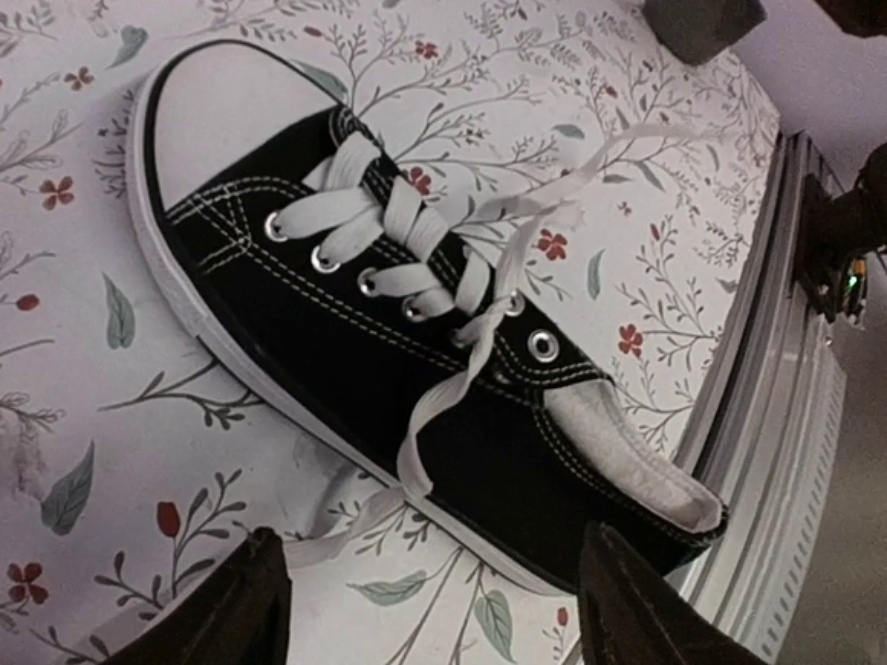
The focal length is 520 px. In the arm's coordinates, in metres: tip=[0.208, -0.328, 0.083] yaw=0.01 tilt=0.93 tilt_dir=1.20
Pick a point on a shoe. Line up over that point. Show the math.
Shoe: at (295, 256)
Going straight down, the gripper lands at: (327, 528)
Error right in the picture: about -0.024 m
Error up in the picture: about 0.079 m
Picture right, in the arm's axes = (cos(yaw), sin(yaw)) = (cos(0.01), sin(0.01)) = (1.000, 0.010)
Picture up, in the arm's axes = (-sin(yaw), cos(yaw)) = (-0.010, 1.000)
Move = error right * picture right + error up * picture up = -0.024 * (1.000, 0.010) + 0.079 * (-0.010, 1.000) = (-0.025, 0.079) m
Goal = tip + move = (0.208, -0.328) + (-0.025, 0.079) = (0.183, -0.249) m
Length of the move = sqrt((-0.025)^2 + 0.079^2) = 0.083 m
Lined up before moving (within 0.02 m)? 0.083 >= 0.02, so no
